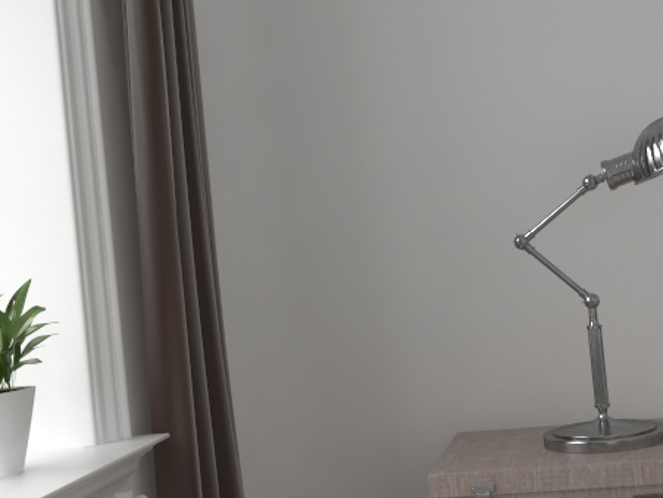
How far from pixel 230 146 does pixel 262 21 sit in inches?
13.5

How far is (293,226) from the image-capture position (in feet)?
11.4

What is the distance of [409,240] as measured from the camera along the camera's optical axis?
3.40m

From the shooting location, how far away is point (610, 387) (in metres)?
3.30

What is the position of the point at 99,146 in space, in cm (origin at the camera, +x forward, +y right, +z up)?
(277, -49, 22)

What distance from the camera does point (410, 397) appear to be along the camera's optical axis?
3.41 meters

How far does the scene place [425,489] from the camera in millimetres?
3413

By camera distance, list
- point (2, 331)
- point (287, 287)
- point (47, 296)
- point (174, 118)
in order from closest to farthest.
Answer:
point (2, 331), point (47, 296), point (174, 118), point (287, 287)

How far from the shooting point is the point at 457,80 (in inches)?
132

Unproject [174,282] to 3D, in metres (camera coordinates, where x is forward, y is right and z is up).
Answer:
(2.82, -0.34, -0.07)

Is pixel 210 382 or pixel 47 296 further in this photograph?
pixel 210 382

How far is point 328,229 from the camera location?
3447 mm

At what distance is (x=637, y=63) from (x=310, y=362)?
1.15 metres

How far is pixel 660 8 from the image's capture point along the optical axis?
325 centimetres

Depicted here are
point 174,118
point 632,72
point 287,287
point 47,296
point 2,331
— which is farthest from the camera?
point 287,287

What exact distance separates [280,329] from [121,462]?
3.18ft

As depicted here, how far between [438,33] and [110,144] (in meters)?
0.98

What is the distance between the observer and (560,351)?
3.33 meters

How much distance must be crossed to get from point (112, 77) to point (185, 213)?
34 cm

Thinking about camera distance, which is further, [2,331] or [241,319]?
[241,319]

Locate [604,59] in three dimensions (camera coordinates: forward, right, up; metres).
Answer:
(3.28, 0.70, 0.48)

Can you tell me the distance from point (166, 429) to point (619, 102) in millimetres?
1401
